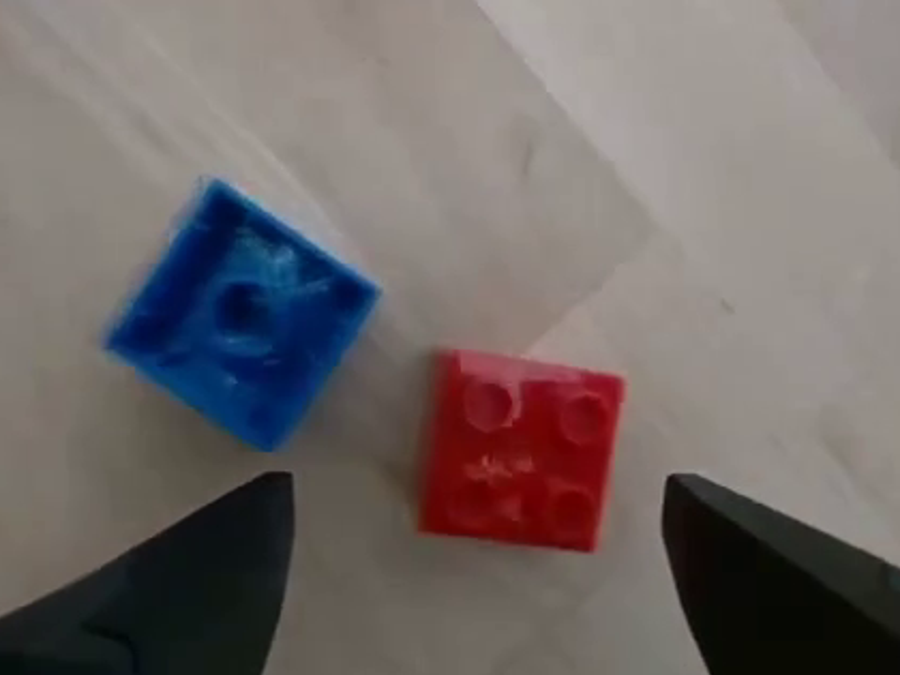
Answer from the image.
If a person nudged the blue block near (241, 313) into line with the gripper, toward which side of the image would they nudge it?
Right.
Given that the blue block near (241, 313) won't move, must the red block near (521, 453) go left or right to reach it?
Left.
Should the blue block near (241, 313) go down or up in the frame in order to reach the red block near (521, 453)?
Down.
